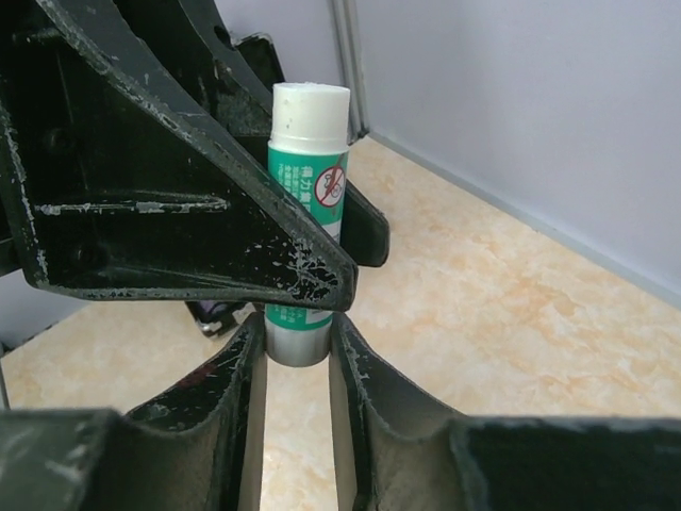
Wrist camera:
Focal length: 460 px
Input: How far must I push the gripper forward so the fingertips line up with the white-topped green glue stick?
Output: 0.007 meters
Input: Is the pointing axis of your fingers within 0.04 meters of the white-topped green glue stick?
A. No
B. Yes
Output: A
